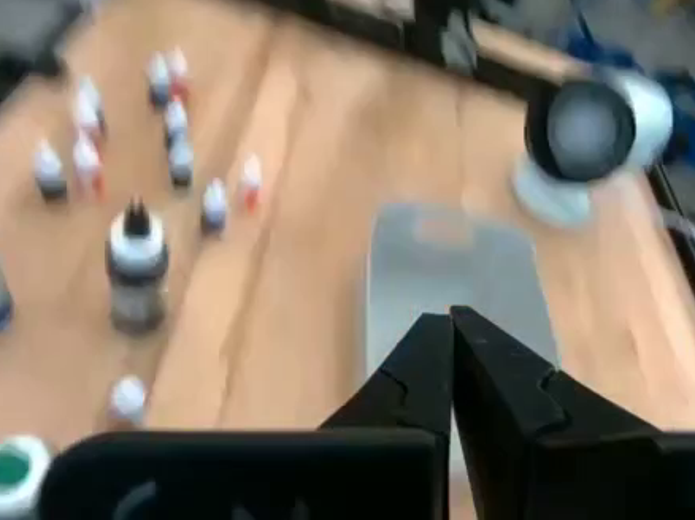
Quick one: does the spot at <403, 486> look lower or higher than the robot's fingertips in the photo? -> Lower.
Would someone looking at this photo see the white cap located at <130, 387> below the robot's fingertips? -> Yes.
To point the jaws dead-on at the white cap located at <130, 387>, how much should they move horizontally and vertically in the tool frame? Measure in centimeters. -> Left: 16.5 centimeters, down: 12.9 centimeters.
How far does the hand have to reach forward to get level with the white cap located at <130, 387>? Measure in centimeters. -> Approx. 14.9 centimeters.
